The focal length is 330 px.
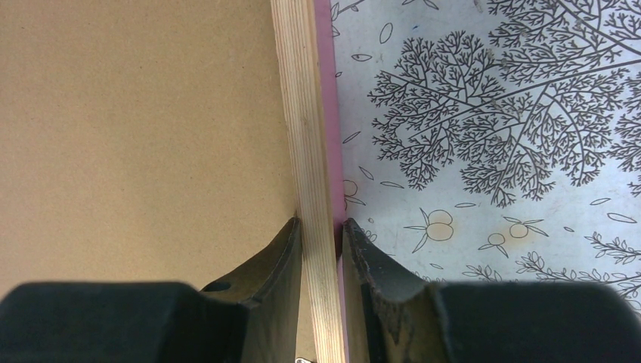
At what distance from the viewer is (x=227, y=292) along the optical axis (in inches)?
2.72

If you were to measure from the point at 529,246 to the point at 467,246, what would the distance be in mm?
23

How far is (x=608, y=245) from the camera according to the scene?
12.3cm

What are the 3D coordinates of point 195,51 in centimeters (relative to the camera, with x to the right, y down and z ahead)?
(-5.7, -6.0, 14.5)

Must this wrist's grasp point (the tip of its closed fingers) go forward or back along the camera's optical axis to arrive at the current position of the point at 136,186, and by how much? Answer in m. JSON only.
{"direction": "forward", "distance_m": 0.035}

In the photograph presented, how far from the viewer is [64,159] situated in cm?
19.6

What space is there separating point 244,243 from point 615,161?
0.16m

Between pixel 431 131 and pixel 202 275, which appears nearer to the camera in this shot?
pixel 431 131

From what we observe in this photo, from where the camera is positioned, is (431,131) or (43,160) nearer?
(431,131)

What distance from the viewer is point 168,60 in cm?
15.1

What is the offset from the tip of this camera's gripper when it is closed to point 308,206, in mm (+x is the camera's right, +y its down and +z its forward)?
(-6, -9, -7)

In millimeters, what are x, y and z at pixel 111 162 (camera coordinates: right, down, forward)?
(-121, -13, 184)

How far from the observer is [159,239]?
193 millimetres

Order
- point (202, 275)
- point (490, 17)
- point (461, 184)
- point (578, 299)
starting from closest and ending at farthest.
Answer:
point (578, 299), point (490, 17), point (461, 184), point (202, 275)

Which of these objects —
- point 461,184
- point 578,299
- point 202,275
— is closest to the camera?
point 578,299

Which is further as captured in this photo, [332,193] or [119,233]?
[119,233]

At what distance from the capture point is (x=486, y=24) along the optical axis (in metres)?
0.11

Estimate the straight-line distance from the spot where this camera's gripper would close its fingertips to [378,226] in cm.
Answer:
2.6

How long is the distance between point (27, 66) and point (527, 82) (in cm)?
24.7

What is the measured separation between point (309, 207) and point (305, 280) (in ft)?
0.14

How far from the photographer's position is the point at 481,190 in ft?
0.43

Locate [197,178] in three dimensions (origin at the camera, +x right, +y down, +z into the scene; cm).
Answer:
(-6.5, -0.4, 16.9)

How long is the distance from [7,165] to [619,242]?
0.34 metres

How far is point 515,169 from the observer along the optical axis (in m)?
0.12

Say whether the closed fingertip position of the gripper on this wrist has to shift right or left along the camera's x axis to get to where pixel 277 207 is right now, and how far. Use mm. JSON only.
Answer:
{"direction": "left", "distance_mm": 22}

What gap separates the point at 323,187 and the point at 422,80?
0.188ft

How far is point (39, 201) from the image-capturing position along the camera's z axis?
21.8 centimetres
